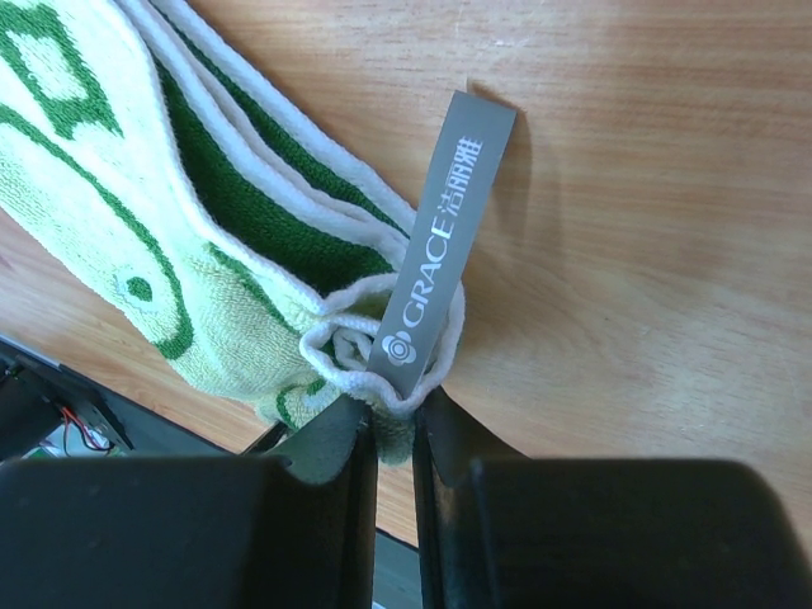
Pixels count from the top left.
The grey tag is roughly 1.2 cm across.
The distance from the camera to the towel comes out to 12.7 cm.
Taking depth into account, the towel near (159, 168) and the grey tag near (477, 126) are 8.5 cm apart.
